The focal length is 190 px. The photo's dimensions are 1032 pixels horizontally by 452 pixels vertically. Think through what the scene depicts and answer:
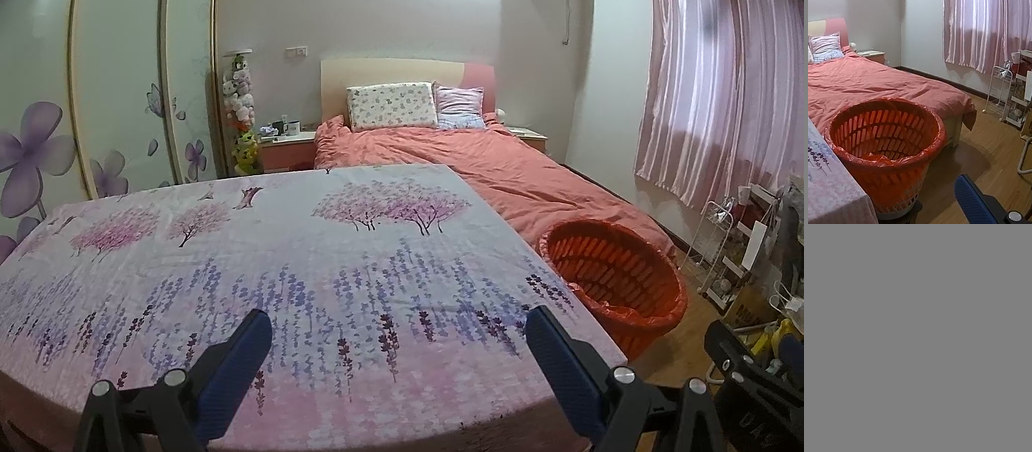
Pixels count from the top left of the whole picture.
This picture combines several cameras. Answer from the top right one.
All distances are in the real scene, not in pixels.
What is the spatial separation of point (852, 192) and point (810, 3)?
2.636m

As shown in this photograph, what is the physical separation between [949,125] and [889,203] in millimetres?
1005

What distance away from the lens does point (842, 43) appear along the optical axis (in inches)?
92.62

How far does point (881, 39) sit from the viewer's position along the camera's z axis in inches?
115.93

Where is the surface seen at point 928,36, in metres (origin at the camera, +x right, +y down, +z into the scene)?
(0.175, -1.191, 2.852)

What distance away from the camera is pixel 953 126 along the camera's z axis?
138.1cm

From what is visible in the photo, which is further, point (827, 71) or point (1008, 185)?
point (827, 71)

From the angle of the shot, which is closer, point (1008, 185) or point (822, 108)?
point (822, 108)

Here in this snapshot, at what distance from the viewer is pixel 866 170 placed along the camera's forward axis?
0.298 m

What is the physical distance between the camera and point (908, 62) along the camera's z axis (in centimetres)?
332.2

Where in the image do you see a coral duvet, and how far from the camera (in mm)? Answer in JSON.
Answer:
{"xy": [865, 83], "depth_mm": 1394}

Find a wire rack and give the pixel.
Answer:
(1000, 89)

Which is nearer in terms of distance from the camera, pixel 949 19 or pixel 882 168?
pixel 882 168

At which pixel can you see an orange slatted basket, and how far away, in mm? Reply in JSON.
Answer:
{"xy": [886, 135], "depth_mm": 566}

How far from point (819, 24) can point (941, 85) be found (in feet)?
6.142

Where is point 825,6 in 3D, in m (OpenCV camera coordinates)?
(-1.207, -1.495, 2.075)

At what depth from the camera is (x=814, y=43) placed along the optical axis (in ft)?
6.624

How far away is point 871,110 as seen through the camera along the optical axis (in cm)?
52.8

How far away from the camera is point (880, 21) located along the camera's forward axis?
2808 millimetres

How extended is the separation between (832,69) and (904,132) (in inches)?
60.36
